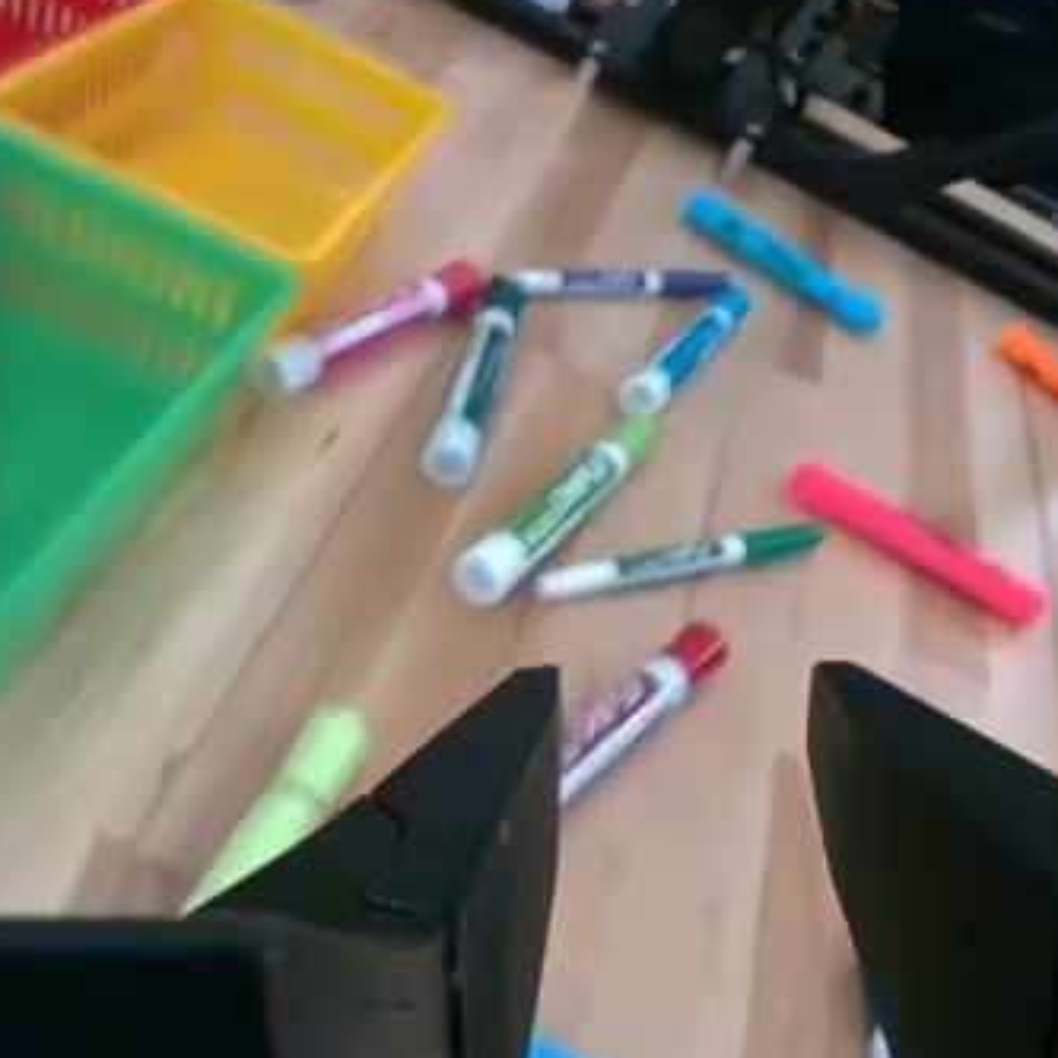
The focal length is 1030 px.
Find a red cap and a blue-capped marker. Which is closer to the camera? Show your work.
Red cap: at (697, 649), depth ≈ 33.8 cm
Blue-capped marker: at (710, 214), depth ≈ 56.1 cm
Comparison: 33.8 < 56.1
Answer: red cap
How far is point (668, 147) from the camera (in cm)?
62.4
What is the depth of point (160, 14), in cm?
38.3
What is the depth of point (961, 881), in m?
0.073
